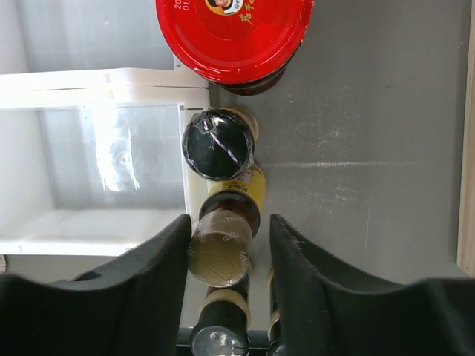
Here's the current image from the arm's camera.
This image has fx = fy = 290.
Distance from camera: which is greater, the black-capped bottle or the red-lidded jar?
black-capped bottle
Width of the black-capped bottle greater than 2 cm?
yes
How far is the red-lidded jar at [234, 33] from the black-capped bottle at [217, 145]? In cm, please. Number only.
5.9
